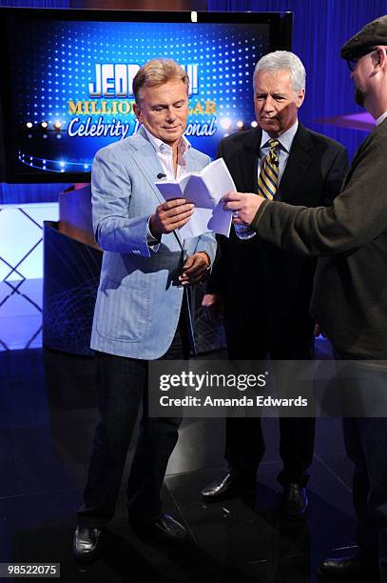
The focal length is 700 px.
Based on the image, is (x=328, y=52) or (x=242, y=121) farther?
(x=328, y=52)

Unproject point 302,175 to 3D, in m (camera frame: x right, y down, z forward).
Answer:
(0.37, -0.39, 2.34)

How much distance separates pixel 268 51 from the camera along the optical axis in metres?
4.23

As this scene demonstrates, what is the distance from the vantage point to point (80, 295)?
13.2 ft

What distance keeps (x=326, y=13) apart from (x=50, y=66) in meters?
2.51

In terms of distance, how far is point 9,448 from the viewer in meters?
3.03

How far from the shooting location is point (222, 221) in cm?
187

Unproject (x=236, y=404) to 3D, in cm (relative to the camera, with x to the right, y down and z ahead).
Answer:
(17, 44, 274)

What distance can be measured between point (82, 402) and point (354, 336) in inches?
80.5

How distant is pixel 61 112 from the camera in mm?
4152

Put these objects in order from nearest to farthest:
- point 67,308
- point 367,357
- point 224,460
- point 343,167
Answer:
point 367,357
point 343,167
point 224,460
point 67,308

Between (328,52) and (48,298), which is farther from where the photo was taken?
(328,52)

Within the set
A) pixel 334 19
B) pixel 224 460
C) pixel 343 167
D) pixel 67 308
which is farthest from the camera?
pixel 334 19

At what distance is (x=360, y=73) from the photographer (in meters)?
1.71

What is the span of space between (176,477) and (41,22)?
8.81 ft

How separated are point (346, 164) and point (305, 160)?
149 mm

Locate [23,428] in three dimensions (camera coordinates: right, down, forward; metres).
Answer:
(-0.79, 0.63, 3.23)

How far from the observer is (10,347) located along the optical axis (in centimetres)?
436

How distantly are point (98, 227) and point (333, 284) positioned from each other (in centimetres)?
67

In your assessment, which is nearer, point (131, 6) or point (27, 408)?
point (27, 408)

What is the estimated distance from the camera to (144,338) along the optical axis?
2062 millimetres

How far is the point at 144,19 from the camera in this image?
4.07m

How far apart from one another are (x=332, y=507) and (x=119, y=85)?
2.75m
